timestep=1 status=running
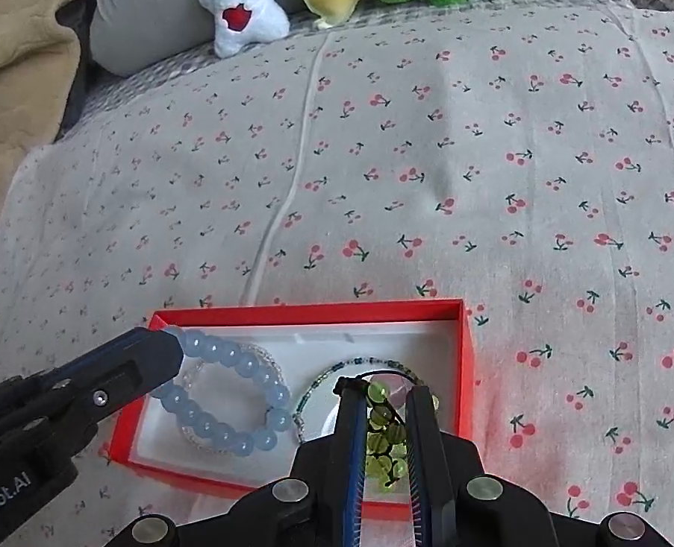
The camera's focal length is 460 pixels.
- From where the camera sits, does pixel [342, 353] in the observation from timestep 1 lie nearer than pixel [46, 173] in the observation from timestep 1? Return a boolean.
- True
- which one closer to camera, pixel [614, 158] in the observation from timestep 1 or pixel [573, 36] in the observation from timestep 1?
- Pixel [614, 158] in the observation from timestep 1.
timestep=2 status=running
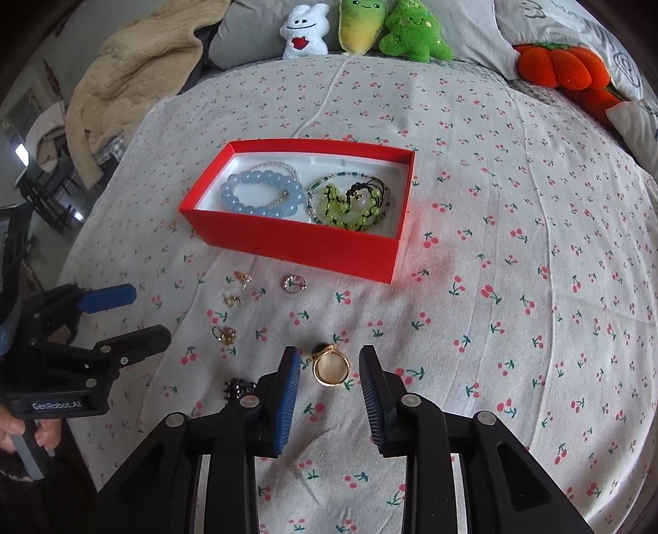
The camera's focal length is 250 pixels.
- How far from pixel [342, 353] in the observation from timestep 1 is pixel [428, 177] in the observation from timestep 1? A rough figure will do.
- 152 millimeters.
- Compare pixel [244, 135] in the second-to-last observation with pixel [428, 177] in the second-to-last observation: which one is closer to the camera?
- Pixel [428, 177] in the second-to-last observation.
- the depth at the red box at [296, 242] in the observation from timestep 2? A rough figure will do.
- 175 millimeters.
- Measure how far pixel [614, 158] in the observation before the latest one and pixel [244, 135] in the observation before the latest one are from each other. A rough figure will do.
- 316 millimeters.
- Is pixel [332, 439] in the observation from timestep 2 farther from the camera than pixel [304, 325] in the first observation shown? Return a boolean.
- False
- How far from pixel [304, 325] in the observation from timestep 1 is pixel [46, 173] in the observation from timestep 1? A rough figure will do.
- 584 millimeters.
